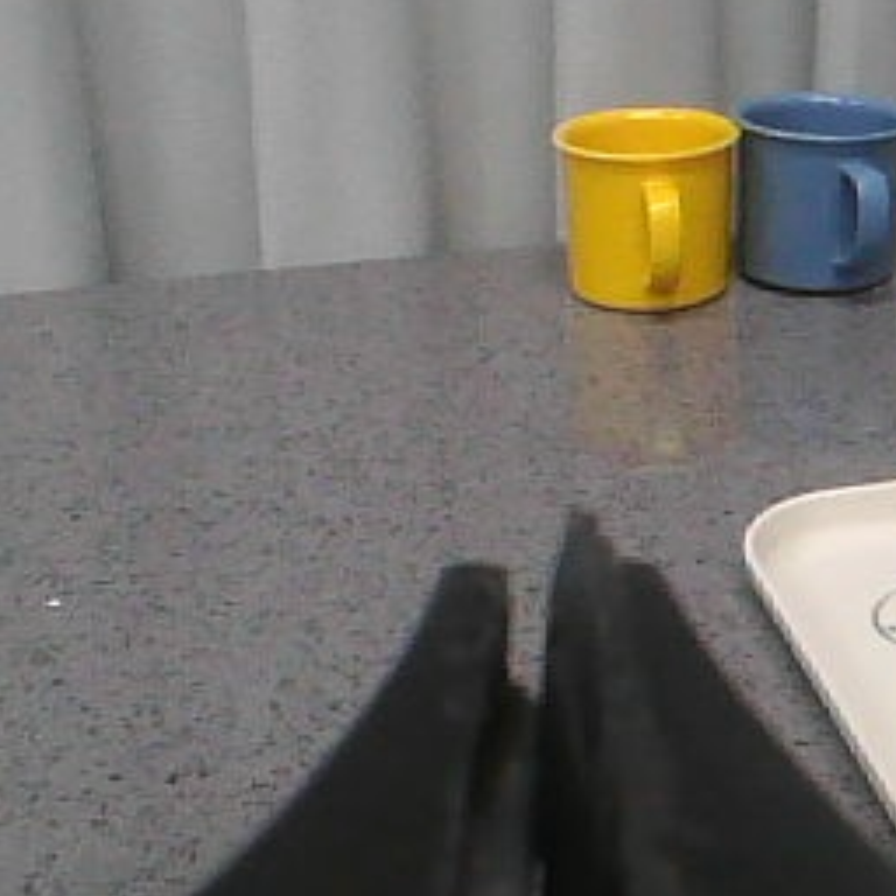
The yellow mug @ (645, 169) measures 6 centimetres across.
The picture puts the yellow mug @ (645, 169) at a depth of 66 centimetres.
